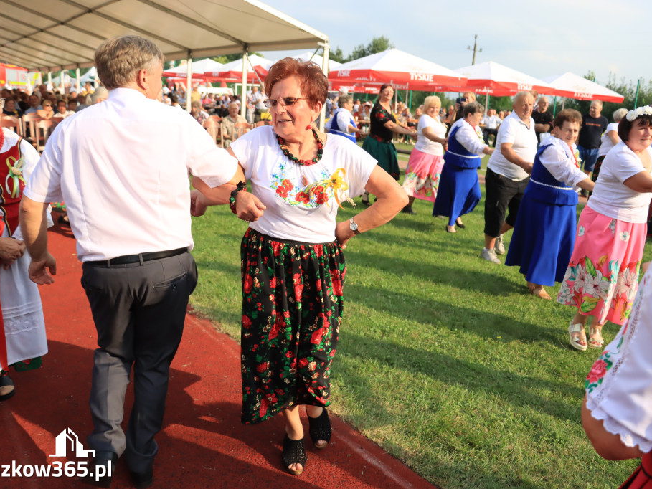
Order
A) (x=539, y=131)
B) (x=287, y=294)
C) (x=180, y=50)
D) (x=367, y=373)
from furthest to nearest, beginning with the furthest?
(x=180, y=50) > (x=539, y=131) > (x=367, y=373) > (x=287, y=294)

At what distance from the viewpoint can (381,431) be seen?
10.1 ft

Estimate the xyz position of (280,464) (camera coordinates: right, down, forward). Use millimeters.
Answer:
(-252, 1207, 2801)

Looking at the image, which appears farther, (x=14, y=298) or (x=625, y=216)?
(x=625, y=216)

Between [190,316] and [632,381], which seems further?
[190,316]

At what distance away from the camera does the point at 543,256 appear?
5294 mm

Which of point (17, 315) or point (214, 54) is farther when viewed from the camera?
point (214, 54)

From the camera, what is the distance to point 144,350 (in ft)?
8.09

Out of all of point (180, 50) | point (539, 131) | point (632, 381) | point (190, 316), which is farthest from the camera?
point (180, 50)

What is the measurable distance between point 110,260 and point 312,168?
3.34ft

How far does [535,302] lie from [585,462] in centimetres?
275

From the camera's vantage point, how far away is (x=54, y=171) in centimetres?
219

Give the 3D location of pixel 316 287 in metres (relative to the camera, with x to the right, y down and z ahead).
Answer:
(-0.05, 0.22, 2.56)

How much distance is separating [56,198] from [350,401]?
216cm

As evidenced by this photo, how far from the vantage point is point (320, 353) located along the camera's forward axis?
8.61ft

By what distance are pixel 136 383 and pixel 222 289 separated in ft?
9.03

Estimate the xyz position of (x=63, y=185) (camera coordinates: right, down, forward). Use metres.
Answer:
(-1.13, -0.25, 2.18)

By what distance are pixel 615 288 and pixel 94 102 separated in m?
4.98

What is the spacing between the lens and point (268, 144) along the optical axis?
2.48m

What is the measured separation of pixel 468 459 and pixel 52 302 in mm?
3909

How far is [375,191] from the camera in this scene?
2627mm

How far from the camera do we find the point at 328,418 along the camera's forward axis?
121 inches

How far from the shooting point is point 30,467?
8.76 ft
